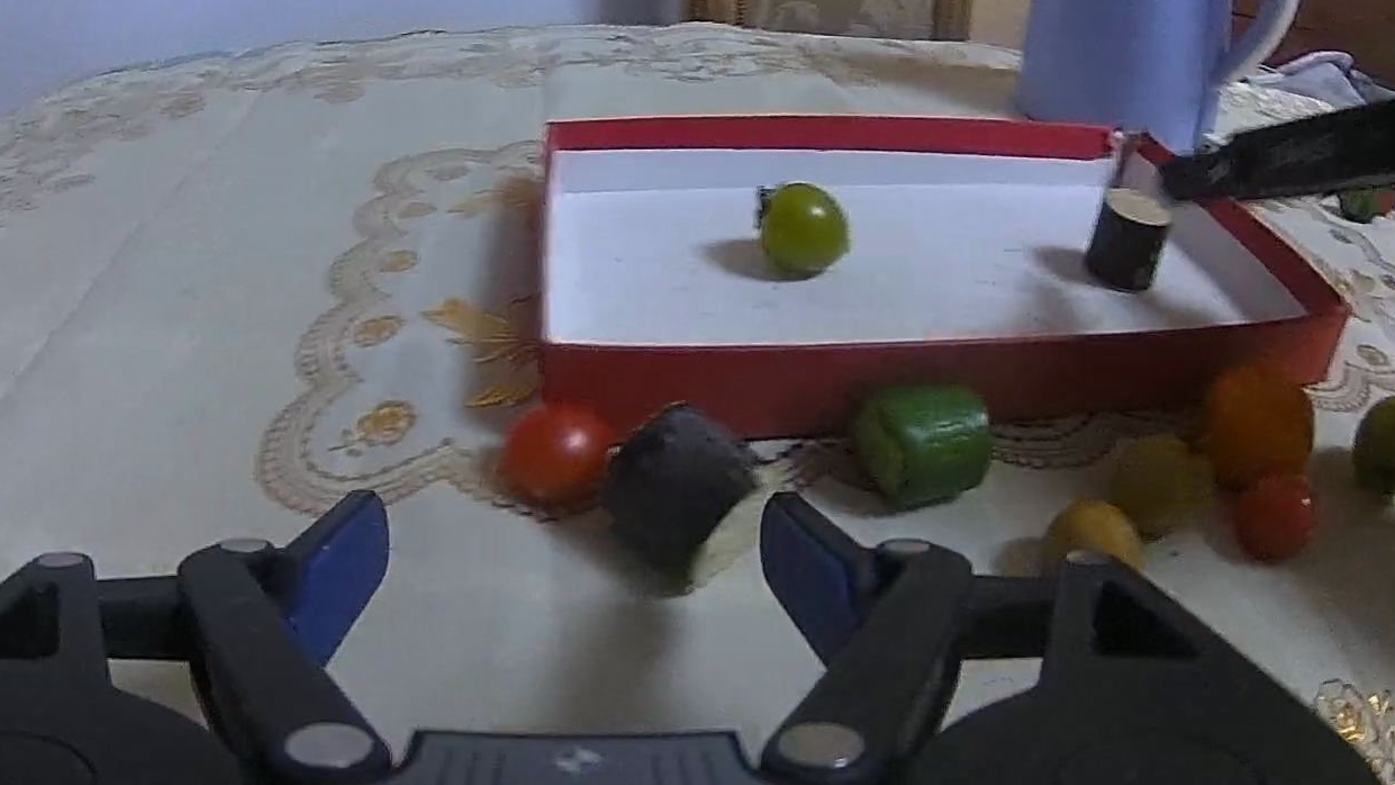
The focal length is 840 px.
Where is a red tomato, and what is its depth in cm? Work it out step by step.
Pixel: (559, 451)
Endpoints: (537, 508), (572, 404)
Size in the image = √((572 − 537)² + (508 − 404)²) = 110 px
Real size ≈ 2.8 cm
Depth = focal length × real size ÷ size in the image = 840 × 2.8 ÷ 110 = 21.4 cm
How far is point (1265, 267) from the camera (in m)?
0.279
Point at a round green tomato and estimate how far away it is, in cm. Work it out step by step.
Pixel: (806, 228)
Endpoints: (794, 182), (812, 277)
Size in the image = √((812 − 794)² + (277 − 182)²) = 97 px
Real size ≈ 3.6 cm
Depth = focal length × real size ÷ size in the image = 840 × 3.6 ÷ 97 = 31.2 cm
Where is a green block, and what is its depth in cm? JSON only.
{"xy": [924, 441], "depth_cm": 19.8}
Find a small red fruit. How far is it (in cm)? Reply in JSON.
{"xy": [1277, 514], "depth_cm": 16.8}
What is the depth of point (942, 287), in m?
0.307
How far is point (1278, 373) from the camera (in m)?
0.194
